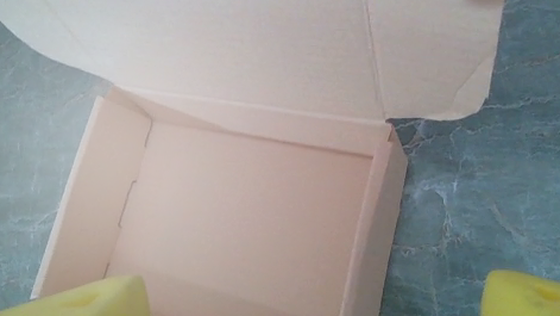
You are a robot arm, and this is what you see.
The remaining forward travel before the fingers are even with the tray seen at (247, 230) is 11 centimeters.
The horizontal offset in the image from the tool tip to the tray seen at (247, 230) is 3 centimeters left.
